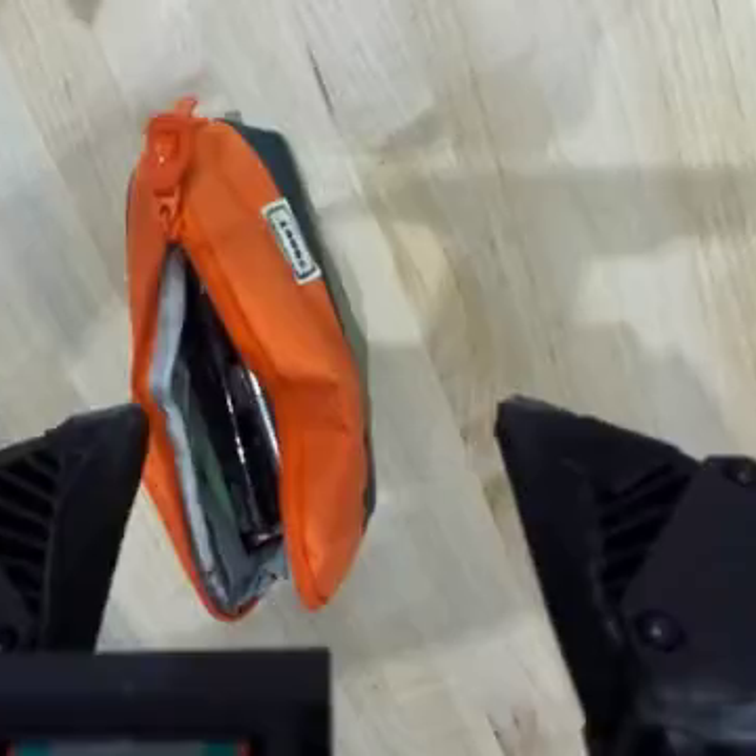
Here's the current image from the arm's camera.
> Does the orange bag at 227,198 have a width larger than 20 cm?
no
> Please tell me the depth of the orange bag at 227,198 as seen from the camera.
31.2 cm
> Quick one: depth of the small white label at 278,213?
33.4 cm
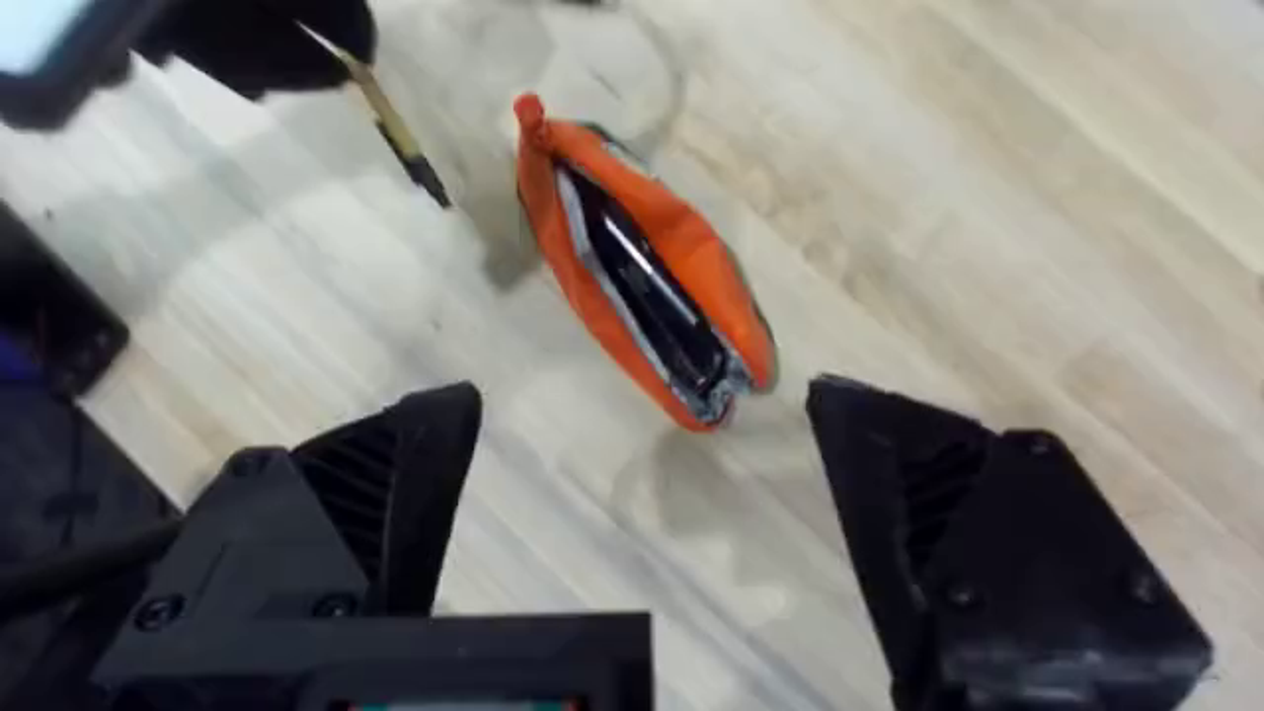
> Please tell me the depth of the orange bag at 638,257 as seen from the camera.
46.0 cm
